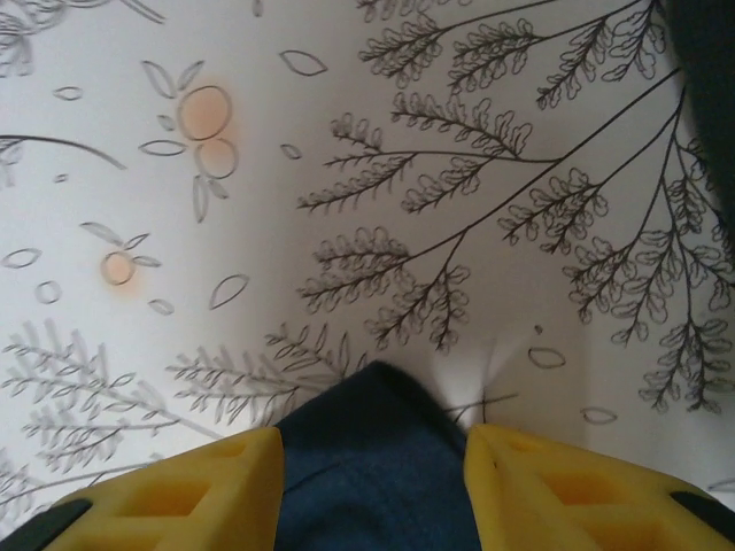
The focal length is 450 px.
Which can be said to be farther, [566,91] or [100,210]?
[100,210]

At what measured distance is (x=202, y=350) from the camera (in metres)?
0.105

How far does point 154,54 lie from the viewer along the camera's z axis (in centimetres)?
9.7

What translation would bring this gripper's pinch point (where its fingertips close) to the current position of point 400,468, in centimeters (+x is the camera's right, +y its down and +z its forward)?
(0.5, 0.6, 0.3)

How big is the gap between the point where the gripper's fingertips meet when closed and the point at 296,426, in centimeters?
2.0

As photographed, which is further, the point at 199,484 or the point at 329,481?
the point at 329,481

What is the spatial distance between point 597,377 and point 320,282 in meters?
0.058

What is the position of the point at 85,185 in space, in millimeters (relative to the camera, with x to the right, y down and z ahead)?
(-68, -21, 105)

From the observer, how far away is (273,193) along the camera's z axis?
0.095m

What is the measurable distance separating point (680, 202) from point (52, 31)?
0.137 m

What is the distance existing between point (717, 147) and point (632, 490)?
0.188 ft

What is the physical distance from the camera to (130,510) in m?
0.063

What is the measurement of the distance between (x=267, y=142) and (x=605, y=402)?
0.086 meters

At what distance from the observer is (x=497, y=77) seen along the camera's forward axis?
83mm

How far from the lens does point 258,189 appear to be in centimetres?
9.6

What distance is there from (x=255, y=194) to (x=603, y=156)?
69 mm

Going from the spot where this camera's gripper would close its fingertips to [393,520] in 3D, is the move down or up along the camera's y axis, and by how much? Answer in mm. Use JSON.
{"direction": "down", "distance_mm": 18}

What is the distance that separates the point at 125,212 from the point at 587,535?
0.108m

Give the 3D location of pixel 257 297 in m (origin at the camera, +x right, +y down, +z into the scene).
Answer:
(-0.025, 0.005, 0.100)

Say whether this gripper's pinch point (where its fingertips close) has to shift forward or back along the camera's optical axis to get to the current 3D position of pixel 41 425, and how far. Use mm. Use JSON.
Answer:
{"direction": "forward", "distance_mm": 25}

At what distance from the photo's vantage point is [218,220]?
3.90 inches

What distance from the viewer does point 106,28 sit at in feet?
0.323

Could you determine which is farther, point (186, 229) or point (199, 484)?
point (186, 229)

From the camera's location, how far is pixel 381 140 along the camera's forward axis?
8.9 centimetres

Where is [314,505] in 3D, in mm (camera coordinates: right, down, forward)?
(-13, 53, 102)
